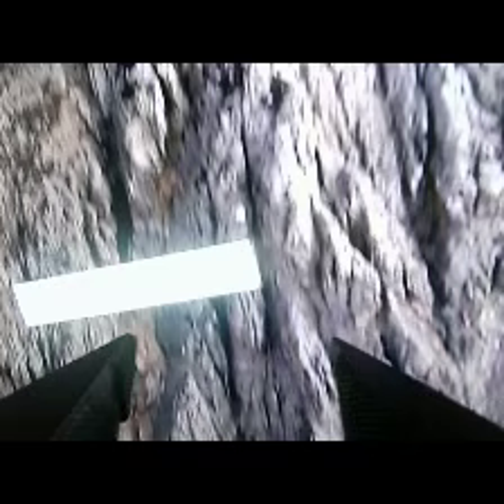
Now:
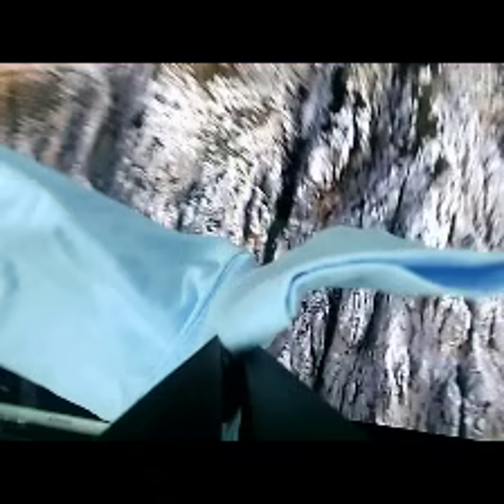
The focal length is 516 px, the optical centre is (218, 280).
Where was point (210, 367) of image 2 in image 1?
on the gripper
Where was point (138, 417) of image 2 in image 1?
on the gripper
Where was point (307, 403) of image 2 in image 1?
on the gripper
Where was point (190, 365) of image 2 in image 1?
on the gripper
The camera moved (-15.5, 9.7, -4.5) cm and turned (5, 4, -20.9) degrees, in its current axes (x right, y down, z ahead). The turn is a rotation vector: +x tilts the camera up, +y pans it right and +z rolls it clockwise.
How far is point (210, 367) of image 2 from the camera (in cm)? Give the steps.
In image 1: it moves with the camera, so can't triangulate
Depth by eye ~ 13.6 cm
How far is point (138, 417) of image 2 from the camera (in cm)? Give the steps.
In image 1: it moves with the camera, so can't triangulate
Depth by eye ~ 10.7 cm
